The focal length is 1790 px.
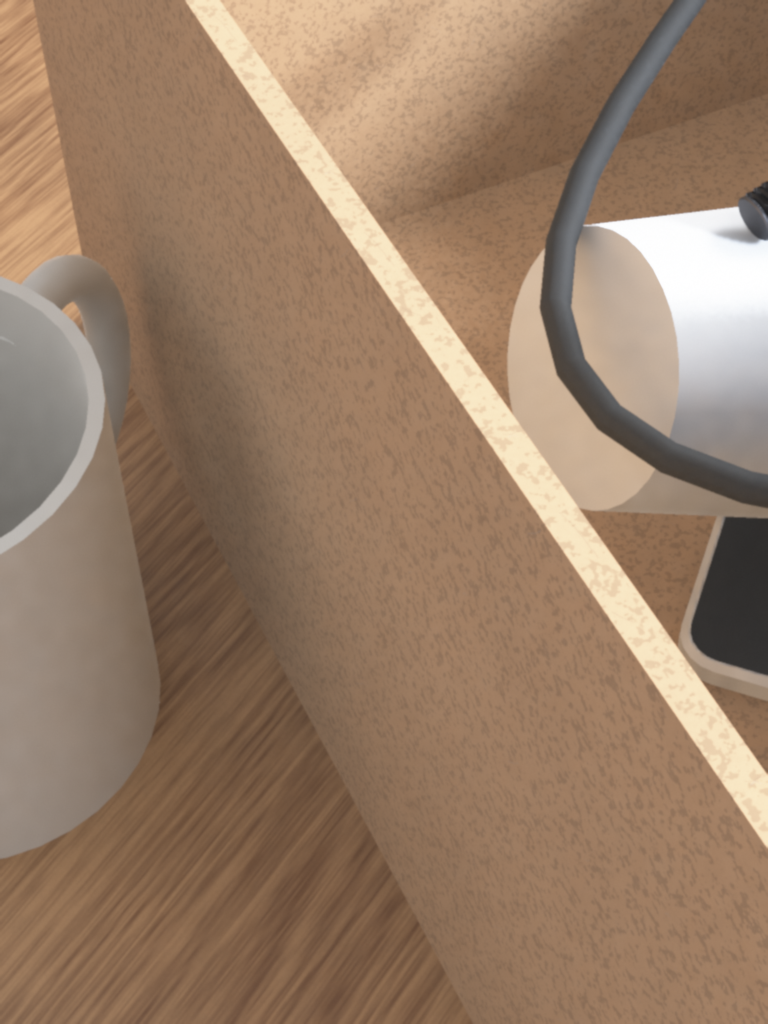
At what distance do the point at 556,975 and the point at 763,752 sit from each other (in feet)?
0.393

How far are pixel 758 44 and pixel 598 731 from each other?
1.108 feet

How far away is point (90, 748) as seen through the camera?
1.210ft

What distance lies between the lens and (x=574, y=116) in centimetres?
49.9

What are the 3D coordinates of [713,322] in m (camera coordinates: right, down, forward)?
(0.060, -0.035, 0.326)

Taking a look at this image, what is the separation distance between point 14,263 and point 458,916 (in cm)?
24.2

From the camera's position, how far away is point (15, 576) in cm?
31.5

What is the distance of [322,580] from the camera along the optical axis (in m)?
0.339

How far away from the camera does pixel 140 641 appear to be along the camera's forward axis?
1.234ft

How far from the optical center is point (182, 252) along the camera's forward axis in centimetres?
35.1

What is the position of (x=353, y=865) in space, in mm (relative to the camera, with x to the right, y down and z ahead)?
(-6, 75, 377)

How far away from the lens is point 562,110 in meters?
0.495

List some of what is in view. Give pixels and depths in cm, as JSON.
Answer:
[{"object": "mug", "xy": [67, 558], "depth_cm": 32.5}]

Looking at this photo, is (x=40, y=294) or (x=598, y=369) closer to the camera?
(x=598, y=369)

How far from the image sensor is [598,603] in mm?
211

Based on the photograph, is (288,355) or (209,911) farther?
(209,911)

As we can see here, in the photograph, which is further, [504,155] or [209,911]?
[504,155]

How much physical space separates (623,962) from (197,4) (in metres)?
0.160
